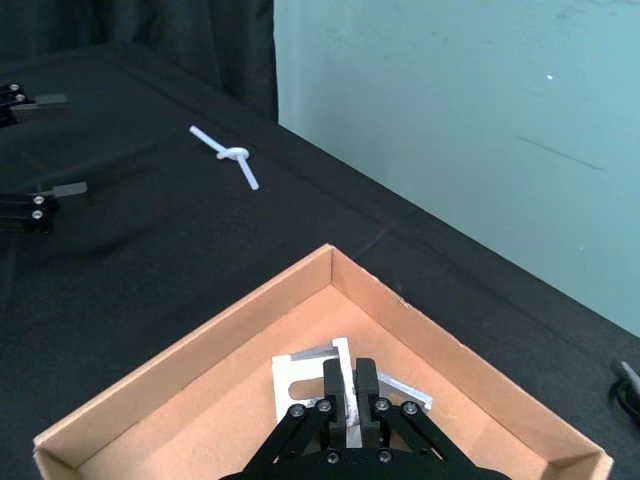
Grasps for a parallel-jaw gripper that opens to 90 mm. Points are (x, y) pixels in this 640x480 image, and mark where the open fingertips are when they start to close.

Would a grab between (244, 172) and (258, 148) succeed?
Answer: No

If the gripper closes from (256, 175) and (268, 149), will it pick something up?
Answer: No

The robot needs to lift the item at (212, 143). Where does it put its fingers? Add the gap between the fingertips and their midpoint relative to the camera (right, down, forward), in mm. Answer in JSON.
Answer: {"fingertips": [[219, 172], [242, 146]], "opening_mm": 52, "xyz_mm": [-93, -87, 418]}

